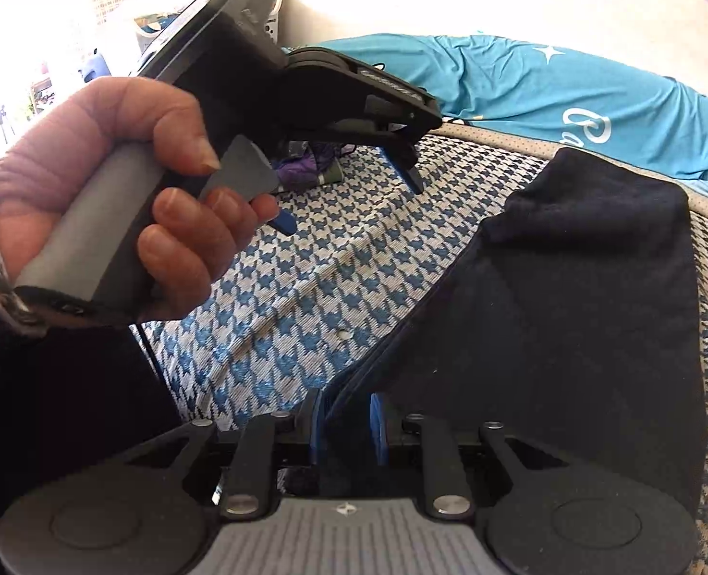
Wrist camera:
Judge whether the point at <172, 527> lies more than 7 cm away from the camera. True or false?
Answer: False.
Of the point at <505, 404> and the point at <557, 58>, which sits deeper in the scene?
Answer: The point at <557, 58>.
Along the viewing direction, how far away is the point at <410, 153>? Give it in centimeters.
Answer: About 19.9 cm.
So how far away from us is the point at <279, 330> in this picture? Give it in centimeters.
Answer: About 22.8 cm.
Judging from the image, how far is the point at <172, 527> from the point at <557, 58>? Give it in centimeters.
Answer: About 63.2 cm.
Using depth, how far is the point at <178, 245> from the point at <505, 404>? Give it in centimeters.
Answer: About 17.1 cm.
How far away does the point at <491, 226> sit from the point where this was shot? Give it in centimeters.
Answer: About 27.4 cm.
